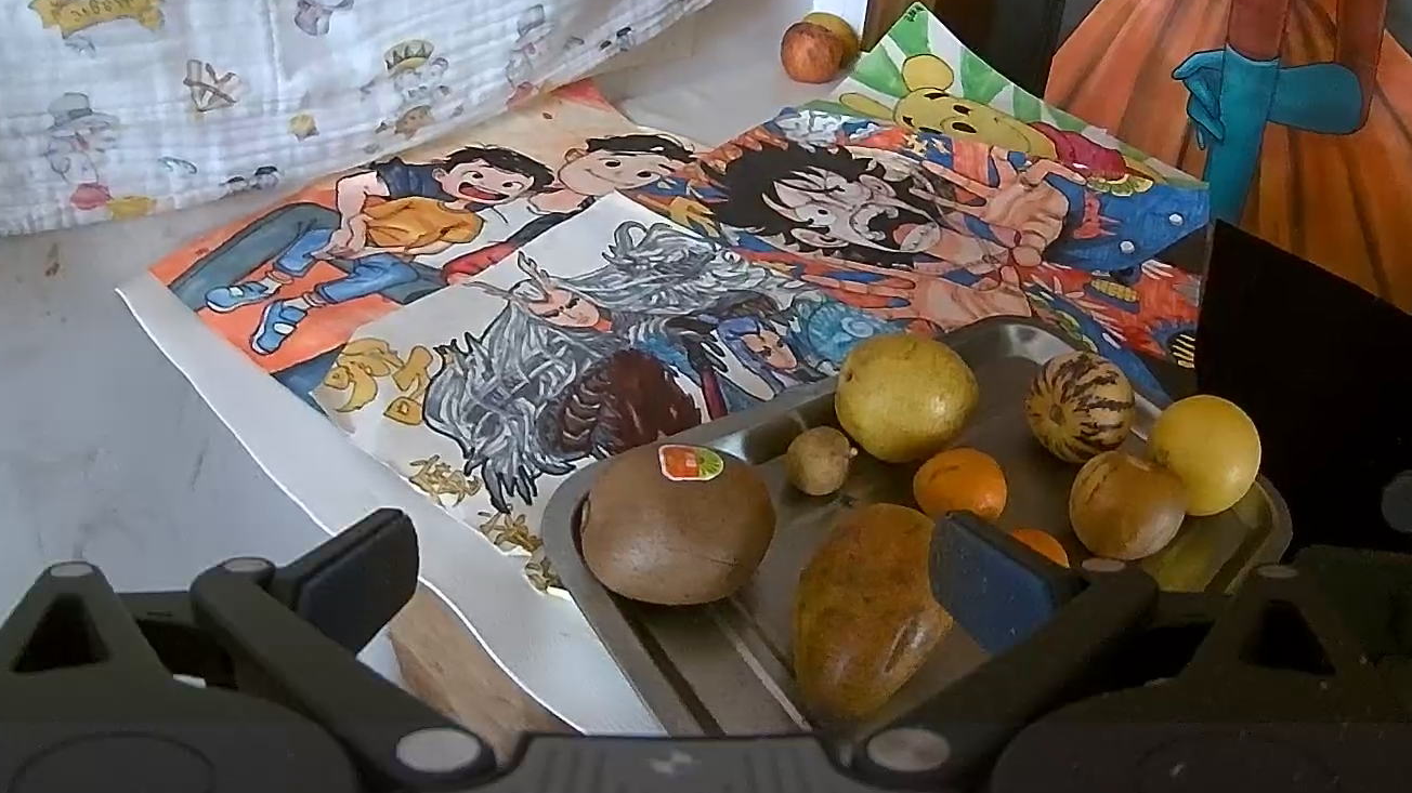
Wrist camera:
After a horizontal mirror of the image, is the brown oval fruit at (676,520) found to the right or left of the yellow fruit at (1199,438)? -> right
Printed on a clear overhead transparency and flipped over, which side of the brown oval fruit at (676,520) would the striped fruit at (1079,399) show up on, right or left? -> left
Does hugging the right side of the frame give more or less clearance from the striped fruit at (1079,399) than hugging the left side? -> less
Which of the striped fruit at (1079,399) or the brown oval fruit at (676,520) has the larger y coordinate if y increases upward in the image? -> the striped fruit
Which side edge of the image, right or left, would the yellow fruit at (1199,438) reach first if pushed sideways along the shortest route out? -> right
